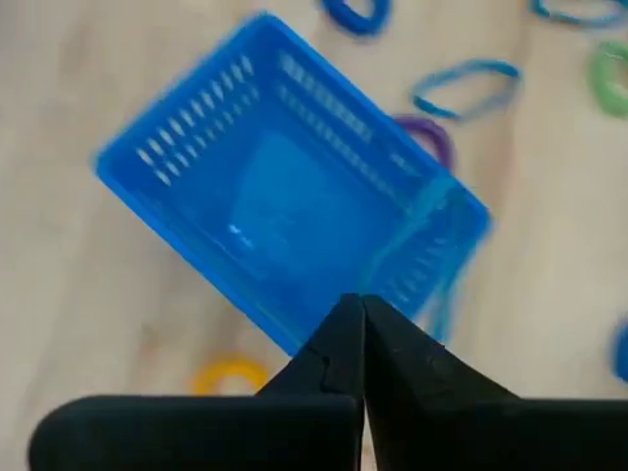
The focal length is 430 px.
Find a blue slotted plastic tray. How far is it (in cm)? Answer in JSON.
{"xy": [275, 177], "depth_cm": 24.9}
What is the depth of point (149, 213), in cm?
18.4
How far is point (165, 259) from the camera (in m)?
0.24
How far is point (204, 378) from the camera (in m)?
0.23
